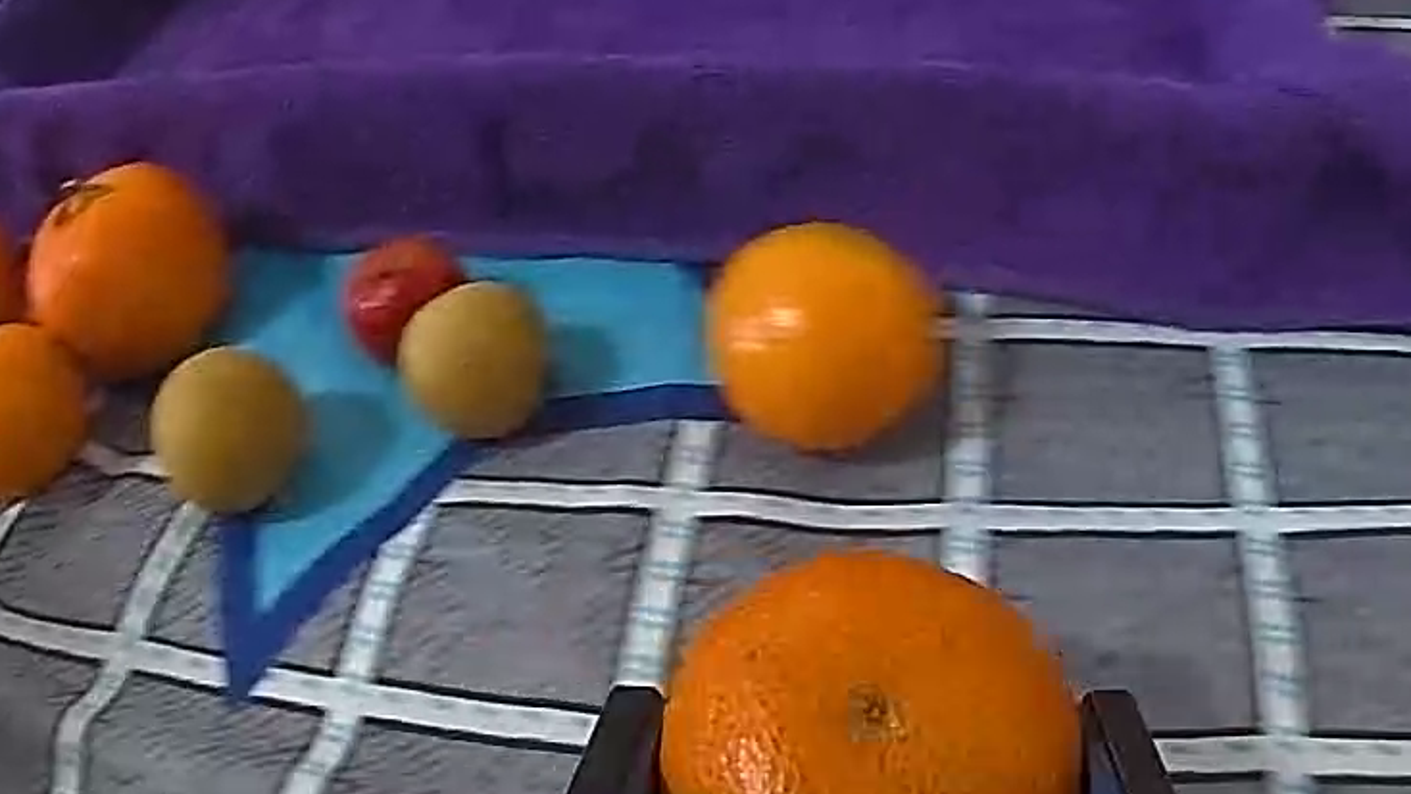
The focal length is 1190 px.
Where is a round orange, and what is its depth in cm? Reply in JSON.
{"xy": [873, 729], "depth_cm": 10.0}
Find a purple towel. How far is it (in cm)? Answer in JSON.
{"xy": [1002, 10], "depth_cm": 26.1}
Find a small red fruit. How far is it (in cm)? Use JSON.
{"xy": [416, 270], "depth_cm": 19.0}
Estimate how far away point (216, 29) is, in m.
0.29
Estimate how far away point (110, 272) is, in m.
0.18
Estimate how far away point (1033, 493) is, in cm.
17.4
